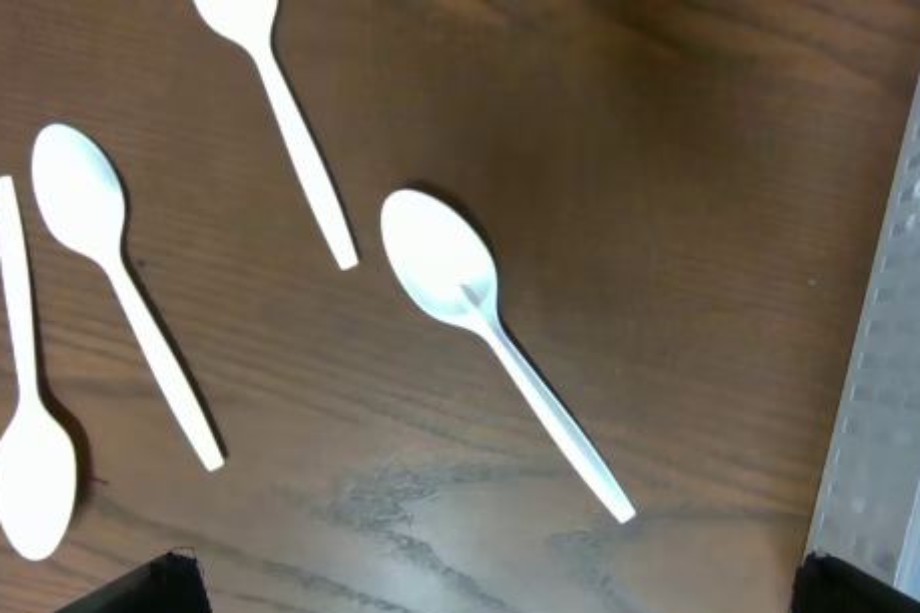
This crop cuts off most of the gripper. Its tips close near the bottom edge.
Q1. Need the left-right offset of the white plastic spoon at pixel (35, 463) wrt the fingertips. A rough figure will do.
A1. 199 mm to the left

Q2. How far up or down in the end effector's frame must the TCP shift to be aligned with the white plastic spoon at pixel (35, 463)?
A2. 92 mm down

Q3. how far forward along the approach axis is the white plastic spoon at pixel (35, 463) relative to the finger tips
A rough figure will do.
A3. 162 mm

